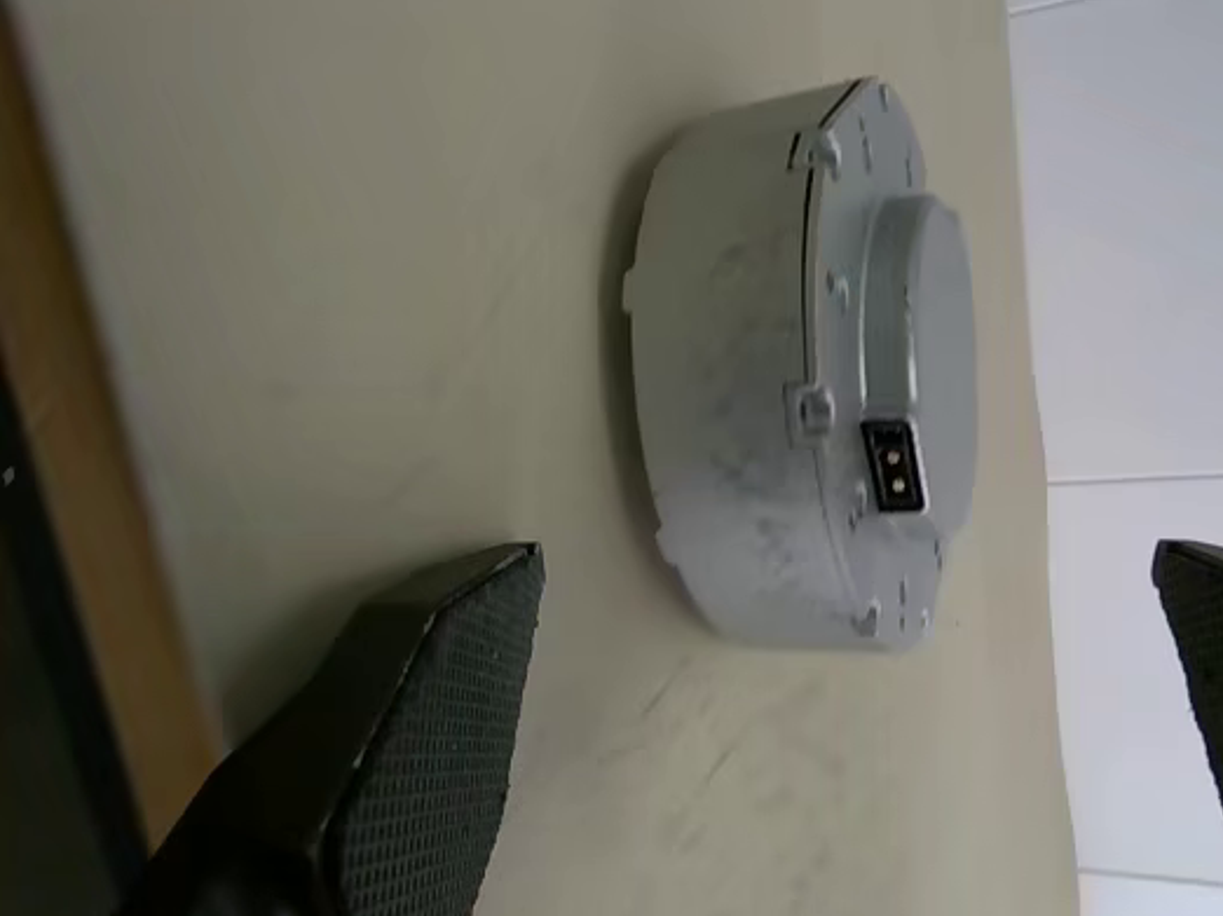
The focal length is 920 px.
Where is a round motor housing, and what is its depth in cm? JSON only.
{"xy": [797, 294], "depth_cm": 10.6}
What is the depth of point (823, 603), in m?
0.124
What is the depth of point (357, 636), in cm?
7.2
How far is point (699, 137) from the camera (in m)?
0.127
